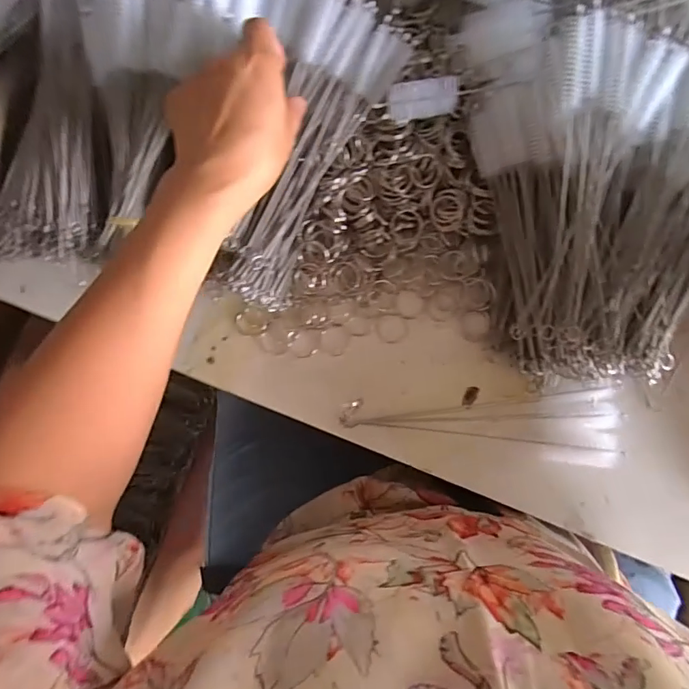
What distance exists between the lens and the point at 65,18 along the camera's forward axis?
368mm

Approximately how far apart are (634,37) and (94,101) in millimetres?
380

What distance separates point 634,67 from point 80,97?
0.390 metres

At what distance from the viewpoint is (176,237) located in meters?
0.265

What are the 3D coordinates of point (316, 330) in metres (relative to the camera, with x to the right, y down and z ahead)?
(-0.022, -0.011, 0.387)

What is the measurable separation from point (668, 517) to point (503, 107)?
1.076 feet

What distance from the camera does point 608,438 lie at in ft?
1.163

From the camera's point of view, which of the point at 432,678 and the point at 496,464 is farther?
the point at 496,464

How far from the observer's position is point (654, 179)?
1.032ft

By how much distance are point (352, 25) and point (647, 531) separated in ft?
1.418

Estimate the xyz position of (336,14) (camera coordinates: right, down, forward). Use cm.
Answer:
(-0.6, -23.9, 34.9)

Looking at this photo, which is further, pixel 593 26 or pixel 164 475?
pixel 164 475

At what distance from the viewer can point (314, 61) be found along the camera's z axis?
13.80 inches

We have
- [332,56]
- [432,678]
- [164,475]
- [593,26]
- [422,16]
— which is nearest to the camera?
[432,678]

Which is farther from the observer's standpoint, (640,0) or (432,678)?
(640,0)

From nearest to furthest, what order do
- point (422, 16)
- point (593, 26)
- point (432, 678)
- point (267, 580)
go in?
point (432, 678), point (267, 580), point (593, 26), point (422, 16)

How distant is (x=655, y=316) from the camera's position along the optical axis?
33.2 centimetres

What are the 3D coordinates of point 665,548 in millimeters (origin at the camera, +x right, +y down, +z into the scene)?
(240, 153, 359)

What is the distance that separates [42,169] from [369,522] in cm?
35.8

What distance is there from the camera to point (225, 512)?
48.7 centimetres

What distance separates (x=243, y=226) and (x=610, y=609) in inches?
12.72

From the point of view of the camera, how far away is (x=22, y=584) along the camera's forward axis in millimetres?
201

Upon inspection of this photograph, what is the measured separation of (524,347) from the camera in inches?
13.71
